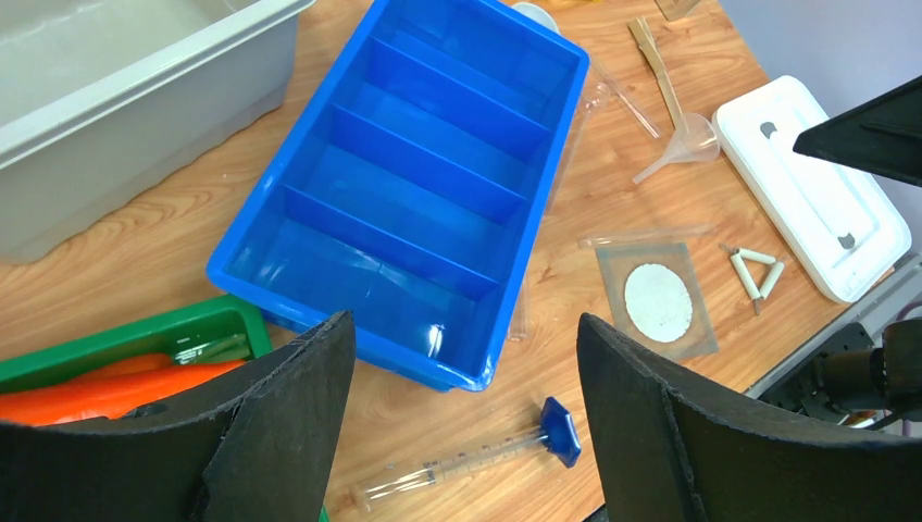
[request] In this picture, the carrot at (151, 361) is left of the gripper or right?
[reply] left
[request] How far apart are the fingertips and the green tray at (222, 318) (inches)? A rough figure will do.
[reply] 9in
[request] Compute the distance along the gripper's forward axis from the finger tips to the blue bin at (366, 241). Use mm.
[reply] 177mm
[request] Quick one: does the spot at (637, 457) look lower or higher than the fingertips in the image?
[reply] lower
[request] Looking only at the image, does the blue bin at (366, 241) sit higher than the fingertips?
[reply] yes
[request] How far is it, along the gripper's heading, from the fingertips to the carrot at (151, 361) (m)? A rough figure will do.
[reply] 0.06m
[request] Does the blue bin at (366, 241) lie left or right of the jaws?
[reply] left
